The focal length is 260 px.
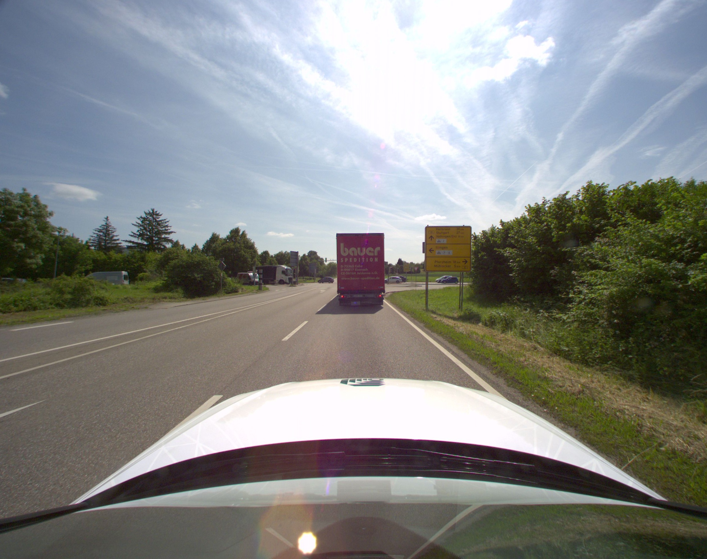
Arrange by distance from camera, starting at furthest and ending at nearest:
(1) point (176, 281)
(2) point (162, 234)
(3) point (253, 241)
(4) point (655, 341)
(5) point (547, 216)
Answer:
1. (2) point (162, 234)
2. (3) point (253, 241)
3. (1) point (176, 281)
4. (5) point (547, 216)
5. (4) point (655, 341)

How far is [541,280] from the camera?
37.5 ft

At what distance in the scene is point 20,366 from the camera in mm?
4739

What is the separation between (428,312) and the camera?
35.5ft

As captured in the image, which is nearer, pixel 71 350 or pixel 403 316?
pixel 71 350

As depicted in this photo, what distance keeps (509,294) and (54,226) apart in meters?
35.7

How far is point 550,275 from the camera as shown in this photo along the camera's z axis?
1052cm

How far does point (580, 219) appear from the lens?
917cm

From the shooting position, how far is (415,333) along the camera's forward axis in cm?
715

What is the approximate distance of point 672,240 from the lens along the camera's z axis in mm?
5713

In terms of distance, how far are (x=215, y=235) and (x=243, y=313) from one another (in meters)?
41.6

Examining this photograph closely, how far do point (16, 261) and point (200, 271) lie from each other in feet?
40.7

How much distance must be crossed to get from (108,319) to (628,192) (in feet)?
65.3

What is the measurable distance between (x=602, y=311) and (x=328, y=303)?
41.1 ft

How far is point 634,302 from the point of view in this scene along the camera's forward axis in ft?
17.6

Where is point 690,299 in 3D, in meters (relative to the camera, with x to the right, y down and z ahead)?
(5.78, 0.38, 4.61)

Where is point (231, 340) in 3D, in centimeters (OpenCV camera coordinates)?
(-317, 155, 661)

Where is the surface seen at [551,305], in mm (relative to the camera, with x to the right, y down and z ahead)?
(6967, 972, 9520)

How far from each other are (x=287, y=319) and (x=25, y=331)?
7.60m

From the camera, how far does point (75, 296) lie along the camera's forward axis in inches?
583

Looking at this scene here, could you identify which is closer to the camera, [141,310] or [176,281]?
[141,310]

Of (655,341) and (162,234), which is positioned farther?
(162,234)

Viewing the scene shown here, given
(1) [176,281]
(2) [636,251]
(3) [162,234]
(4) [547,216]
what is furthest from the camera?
(3) [162,234]
